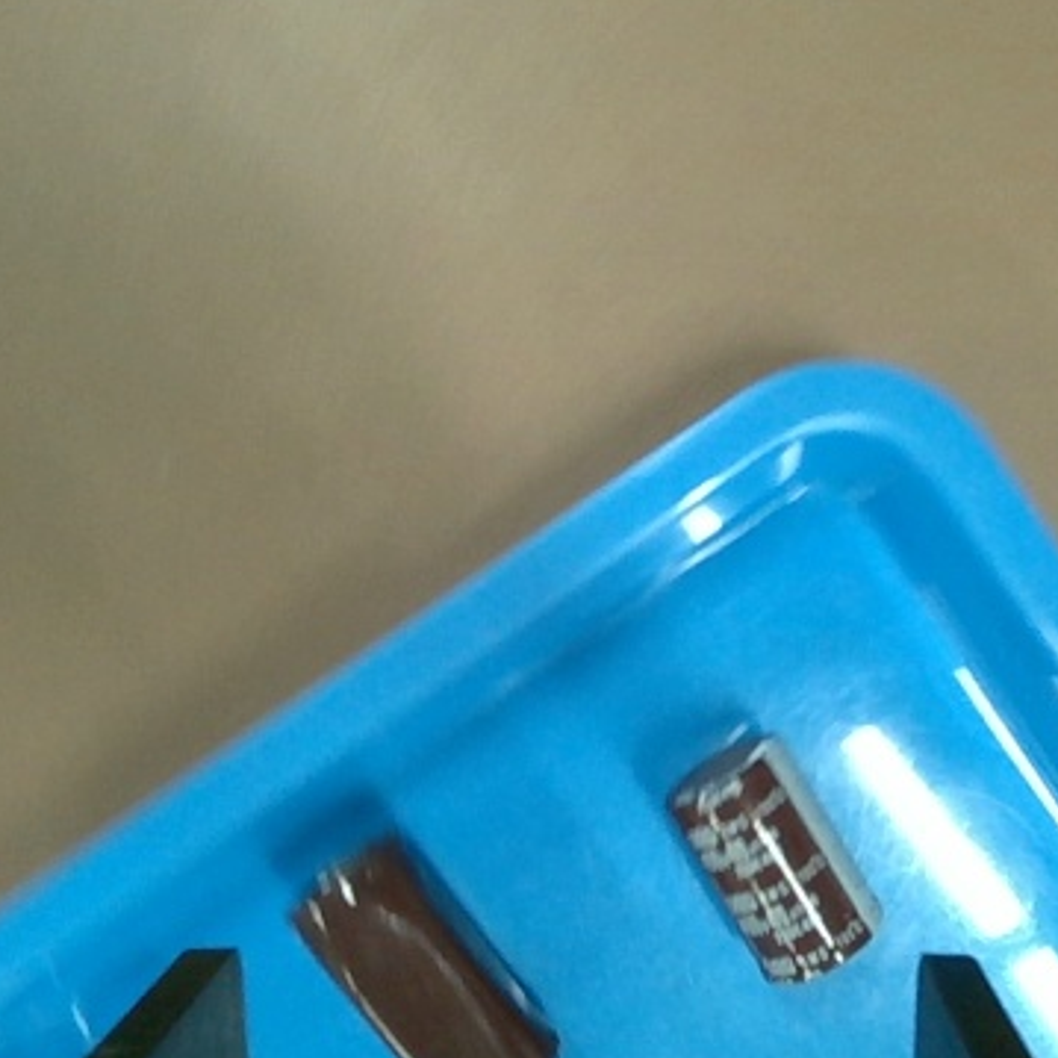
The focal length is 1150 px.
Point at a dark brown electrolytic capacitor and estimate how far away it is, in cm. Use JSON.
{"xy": [411, 956], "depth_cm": 23.4}
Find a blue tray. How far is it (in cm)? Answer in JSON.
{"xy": [829, 573], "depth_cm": 26.4}
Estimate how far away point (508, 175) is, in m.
0.260
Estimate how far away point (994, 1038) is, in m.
0.126
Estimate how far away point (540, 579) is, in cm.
22.9
